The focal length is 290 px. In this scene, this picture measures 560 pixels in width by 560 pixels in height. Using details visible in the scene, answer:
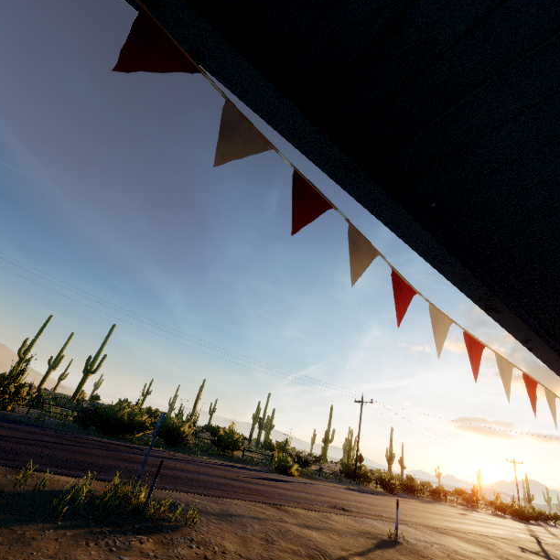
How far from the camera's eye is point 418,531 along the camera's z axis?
1212 centimetres

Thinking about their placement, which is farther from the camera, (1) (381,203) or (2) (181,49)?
(1) (381,203)

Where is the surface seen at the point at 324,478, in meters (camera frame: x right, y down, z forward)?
(3.73, 16.44, 24.25)

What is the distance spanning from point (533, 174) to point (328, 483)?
25514 mm

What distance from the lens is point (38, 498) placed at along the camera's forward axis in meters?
5.39

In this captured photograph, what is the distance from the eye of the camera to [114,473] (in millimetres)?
8116

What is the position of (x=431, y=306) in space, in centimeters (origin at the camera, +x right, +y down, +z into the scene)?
(121, 21, 233)

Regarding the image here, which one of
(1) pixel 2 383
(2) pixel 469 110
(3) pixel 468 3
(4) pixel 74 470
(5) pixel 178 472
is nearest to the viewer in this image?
(3) pixel 468 3

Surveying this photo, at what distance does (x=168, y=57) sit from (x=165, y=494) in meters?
9.32

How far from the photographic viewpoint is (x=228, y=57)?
178cm

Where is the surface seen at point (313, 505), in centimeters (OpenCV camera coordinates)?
(128, 852, 1104)

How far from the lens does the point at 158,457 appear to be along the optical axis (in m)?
13.1

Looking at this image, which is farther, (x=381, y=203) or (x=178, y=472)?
(x=178, y=472)

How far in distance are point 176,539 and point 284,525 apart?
348cm

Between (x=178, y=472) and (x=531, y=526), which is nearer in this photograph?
(x=178, y=472)

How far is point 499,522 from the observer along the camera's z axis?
25876mm

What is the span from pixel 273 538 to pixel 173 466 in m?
6.72

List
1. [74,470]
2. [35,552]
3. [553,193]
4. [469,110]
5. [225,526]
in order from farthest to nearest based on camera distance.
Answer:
1. [74,470]
2. [225,526]
3. [35,552]
4. [553,193]
5. [469,110]

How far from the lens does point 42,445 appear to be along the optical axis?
9.33m

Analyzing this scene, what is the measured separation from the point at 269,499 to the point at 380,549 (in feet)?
12.3

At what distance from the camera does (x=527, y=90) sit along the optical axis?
1794 millimetres

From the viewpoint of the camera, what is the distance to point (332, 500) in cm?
1332

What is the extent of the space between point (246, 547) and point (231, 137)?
728cm
